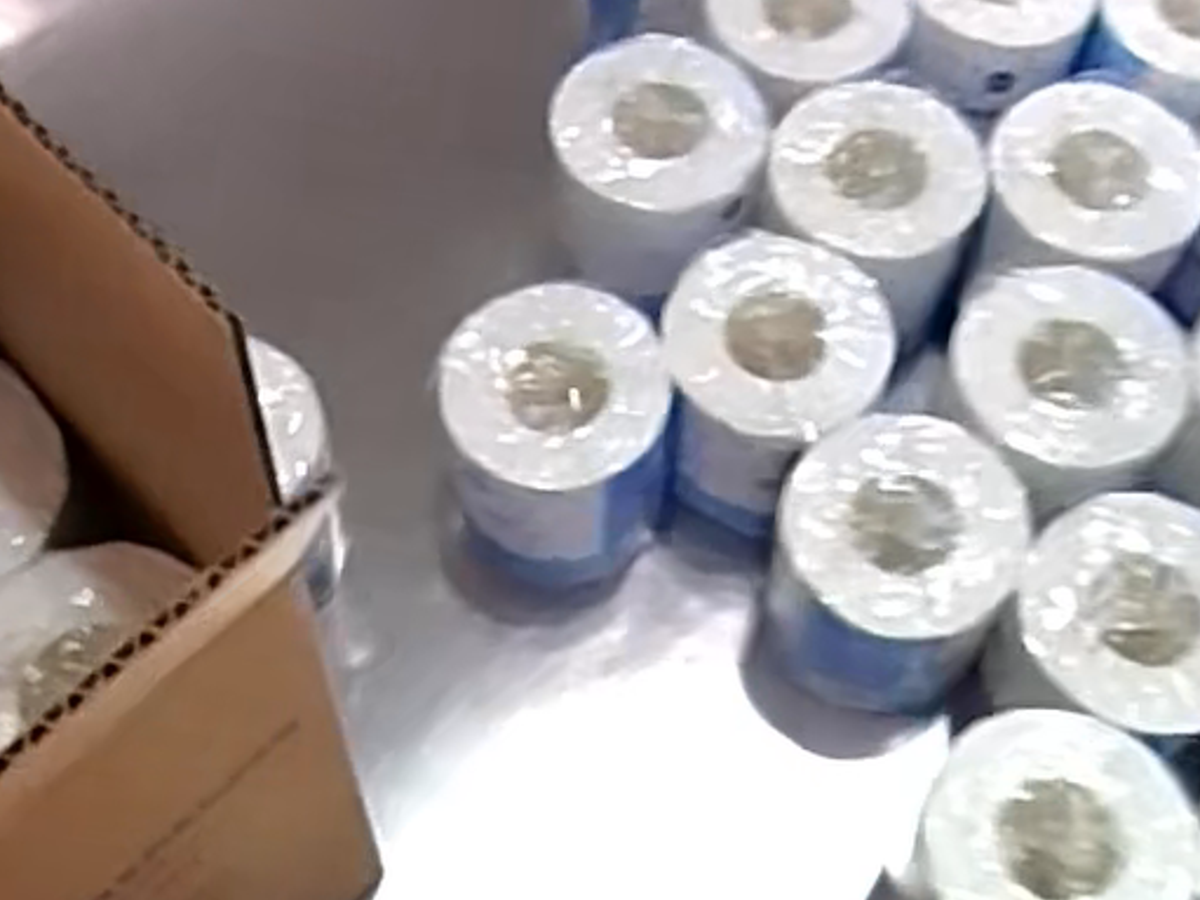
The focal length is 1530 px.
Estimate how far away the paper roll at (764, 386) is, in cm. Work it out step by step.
Endpoints: (758, 231), (758, 542)
True size ≈ 14.2 cm
Size in pixels = 542 − 231 = 311 px
Depth = focal length × true size ÷ size in pixels = 1530 × 14.2 ÷ 311 = 69.9 cm
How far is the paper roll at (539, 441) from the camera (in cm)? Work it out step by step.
Endpoints: (553, 283), (553, 597)
True size ≈ 14.1 cm
Size in pixels = 597 − 283 = 314 px
Depth = focal length × true size ÷ size in pixels = 1530 × 14.1 ÷ 314 = 68.7 cm
